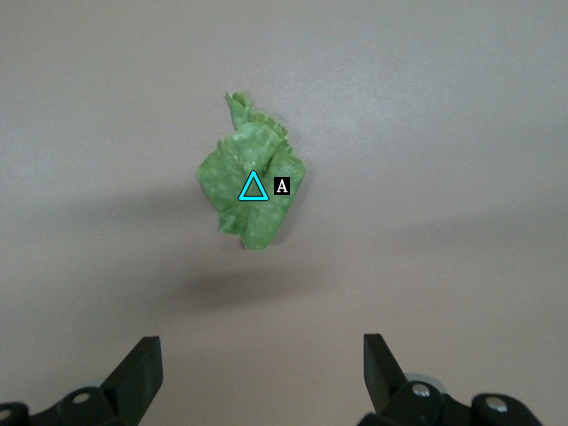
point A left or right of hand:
Left.
